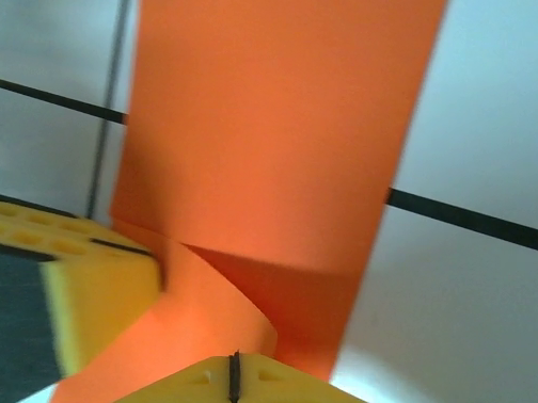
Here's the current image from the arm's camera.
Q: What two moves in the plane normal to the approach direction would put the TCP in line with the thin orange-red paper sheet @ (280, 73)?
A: 1cm to the right, 6cm up
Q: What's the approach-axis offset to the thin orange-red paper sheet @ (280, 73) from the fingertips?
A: about 5cm
